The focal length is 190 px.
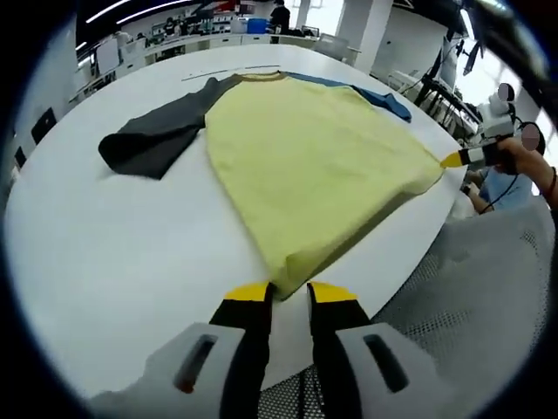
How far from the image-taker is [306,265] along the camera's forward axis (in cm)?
12.9

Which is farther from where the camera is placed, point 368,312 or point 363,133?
point 363,133

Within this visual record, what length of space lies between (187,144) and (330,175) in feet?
0.570

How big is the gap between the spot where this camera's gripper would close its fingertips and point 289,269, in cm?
0.7

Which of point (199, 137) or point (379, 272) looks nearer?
point (379, 272)

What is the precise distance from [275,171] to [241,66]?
44.7 cm

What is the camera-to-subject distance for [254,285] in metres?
0.107

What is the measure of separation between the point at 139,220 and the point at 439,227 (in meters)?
0.344

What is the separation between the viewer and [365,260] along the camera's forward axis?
0.144 meters

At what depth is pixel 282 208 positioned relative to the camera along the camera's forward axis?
15.6cm

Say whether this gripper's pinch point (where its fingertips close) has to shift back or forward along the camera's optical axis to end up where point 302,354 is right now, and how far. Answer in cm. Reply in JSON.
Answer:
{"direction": "back", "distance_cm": 2.8}

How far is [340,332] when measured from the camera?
0.199 feet

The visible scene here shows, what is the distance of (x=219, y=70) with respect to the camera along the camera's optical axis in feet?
1.253

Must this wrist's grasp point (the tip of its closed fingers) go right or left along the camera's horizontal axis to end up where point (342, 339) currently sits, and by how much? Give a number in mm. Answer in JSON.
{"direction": "right", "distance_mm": 24}

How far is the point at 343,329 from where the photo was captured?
0.063 m

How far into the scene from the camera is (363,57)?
292.1 cm

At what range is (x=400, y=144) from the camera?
26.0cm

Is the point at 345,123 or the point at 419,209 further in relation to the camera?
the point at 345,123

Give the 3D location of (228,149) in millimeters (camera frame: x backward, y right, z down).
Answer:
(-193, -65, -62)

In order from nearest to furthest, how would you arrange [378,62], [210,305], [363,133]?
[210,305]
[363,133]
[378,62]

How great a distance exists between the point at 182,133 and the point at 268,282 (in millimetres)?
210

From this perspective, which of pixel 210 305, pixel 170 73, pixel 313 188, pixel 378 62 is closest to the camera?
pixel 210 305

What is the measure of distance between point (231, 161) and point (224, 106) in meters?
0.134

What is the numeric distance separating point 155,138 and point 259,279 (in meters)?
0.214

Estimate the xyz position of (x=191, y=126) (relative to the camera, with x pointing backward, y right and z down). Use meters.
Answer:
(-0.207, -0.129, -0.106)

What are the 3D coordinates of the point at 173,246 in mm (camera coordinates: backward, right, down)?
(-128, -93, 34)

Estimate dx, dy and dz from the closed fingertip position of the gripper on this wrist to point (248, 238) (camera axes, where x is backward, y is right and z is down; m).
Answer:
(-0.019, -0.028, -0.024)
